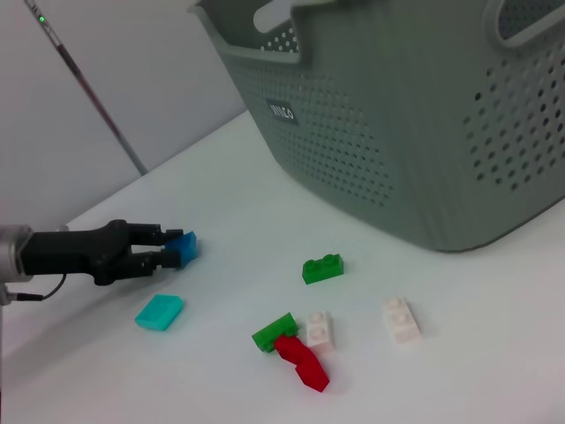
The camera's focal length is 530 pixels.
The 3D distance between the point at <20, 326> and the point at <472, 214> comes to 490 millimeters.
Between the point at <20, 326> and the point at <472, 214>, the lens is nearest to the point at <472, 214>.
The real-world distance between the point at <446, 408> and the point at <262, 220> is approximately 295 millimeters.
